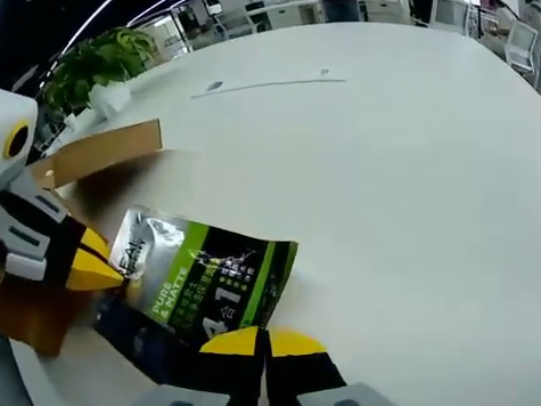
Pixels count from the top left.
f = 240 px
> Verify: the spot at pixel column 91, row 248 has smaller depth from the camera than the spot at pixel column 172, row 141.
yes
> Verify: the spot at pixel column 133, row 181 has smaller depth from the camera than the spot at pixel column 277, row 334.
no
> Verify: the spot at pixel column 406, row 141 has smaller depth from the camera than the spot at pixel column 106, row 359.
no
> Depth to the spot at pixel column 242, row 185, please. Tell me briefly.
The depth is 21.1 cm.
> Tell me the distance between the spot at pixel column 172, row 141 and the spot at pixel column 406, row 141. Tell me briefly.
It's about 29.2 cm.
